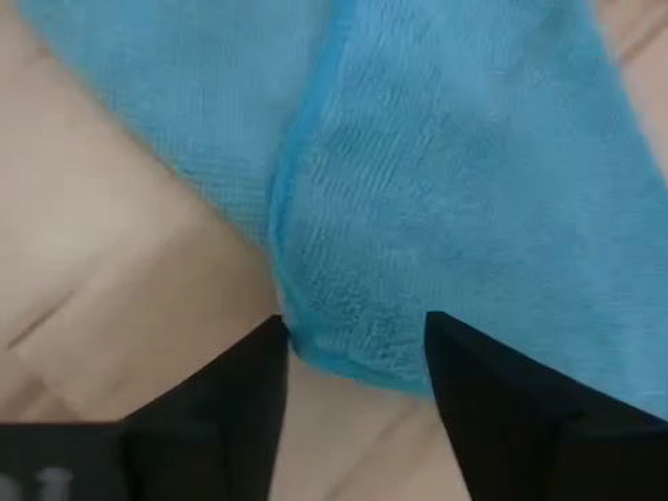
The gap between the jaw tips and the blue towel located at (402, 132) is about 5.6 cm.
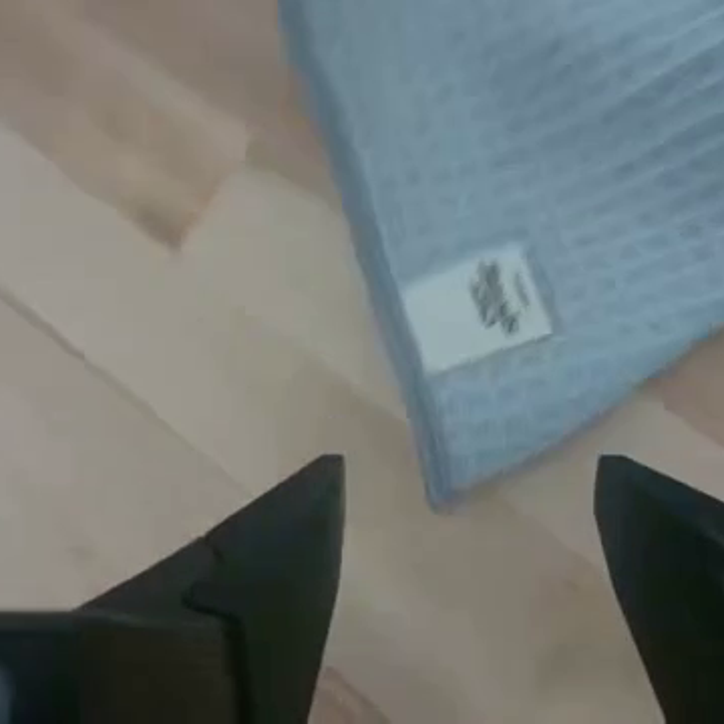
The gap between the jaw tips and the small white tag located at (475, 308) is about 7.6 cm.
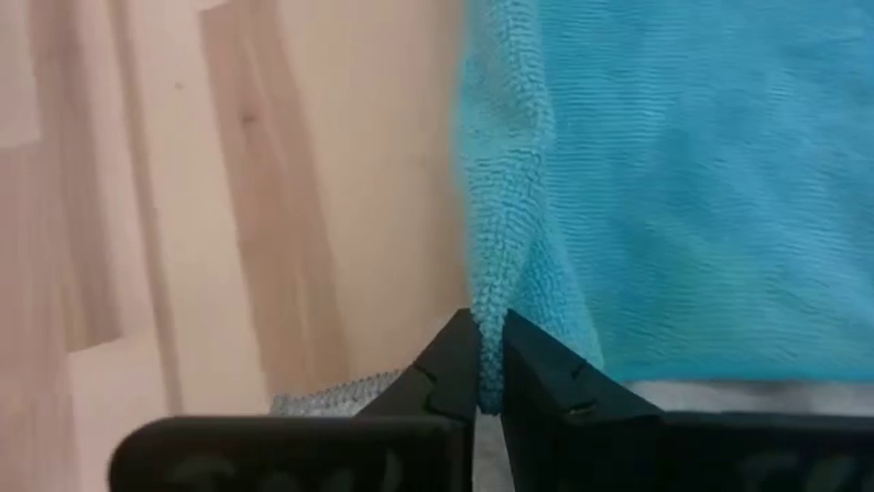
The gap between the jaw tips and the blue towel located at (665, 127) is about 10.7 cm.
